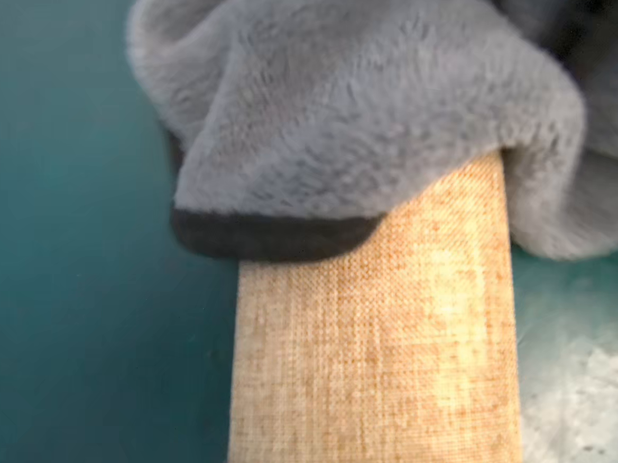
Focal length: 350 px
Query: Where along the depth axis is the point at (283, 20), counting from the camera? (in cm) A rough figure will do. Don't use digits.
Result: eight centimetres
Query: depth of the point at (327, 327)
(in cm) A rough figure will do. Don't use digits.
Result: seven centimetres
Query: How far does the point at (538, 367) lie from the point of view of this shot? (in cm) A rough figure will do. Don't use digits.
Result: nine centimetres
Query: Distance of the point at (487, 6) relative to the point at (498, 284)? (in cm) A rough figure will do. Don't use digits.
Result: five centimetres
